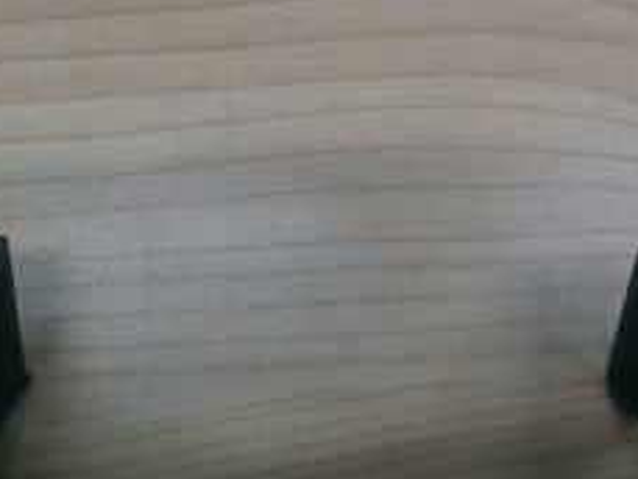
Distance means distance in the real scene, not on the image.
Distance of the point at (123, 355) relative to the point at (215, 107)?
around 5.1 cm
Distance of the point at (614, 143) relative to the point at (575, 37)?
around 2.6 cm
Distance of the point at (243, 388) relative to the point at (553, 310)?
around 5.3 cm
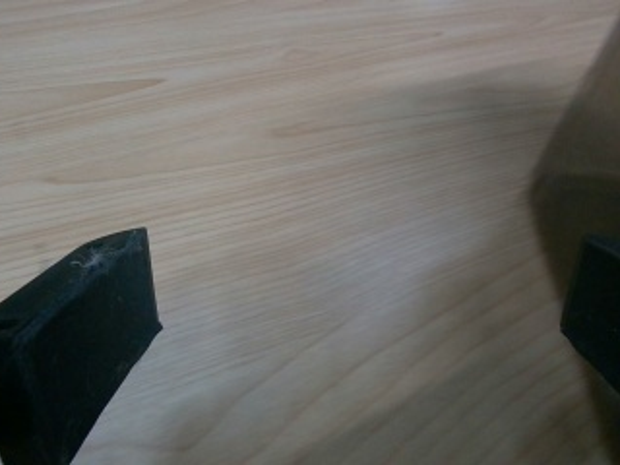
Distance of the point at (35, 200) relative to the point at (310, 312)?
around 10.8 cm
Distance of the point at (86, 332) relative to the point at (489, 84)?
around 23.9 cm
Distance of the point at (425, 278) relative to the point at (417, 64)?
around 14.5 cm
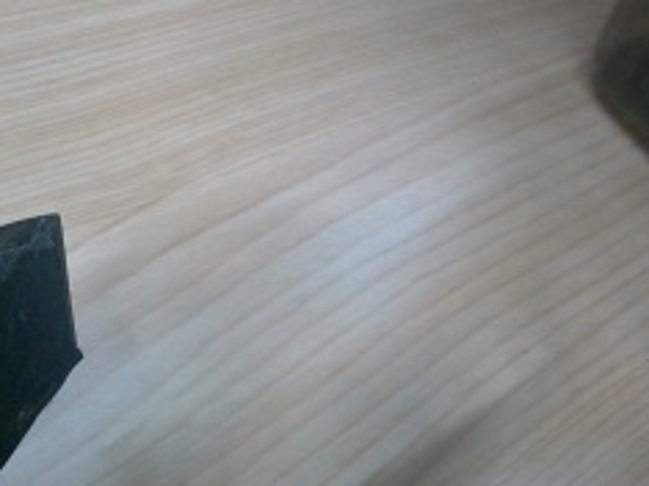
Distance of the point at (642, 59) relative to the point at (374, 114)?
around 9.9 cm
Distance of the point at (487, 106) relative to the point at (401, 390)?
around 9.3 cm
Distance of the point at (95, 451) relative to the point at (570, 202)?
around 13.1 cm
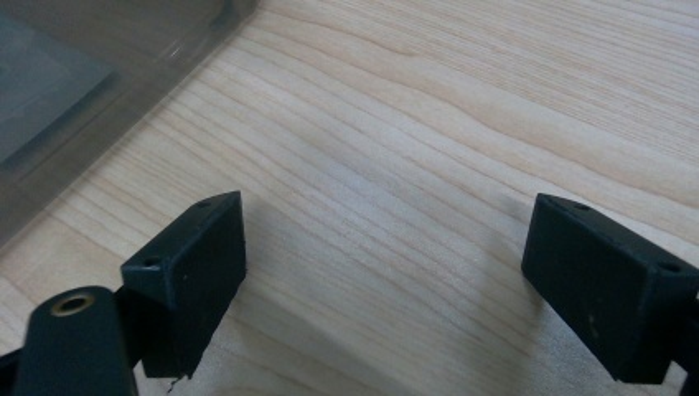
Distance of the point at (244, 27) relative to the point at (221, 258)?
around 11.3 cm
Distance of the point at (586, 216) relative to the point at (221, 246)?
around 7.7 cm
Distance of the point at (234, 248) relative to the point at (162, 311)?
around 2.6 cm
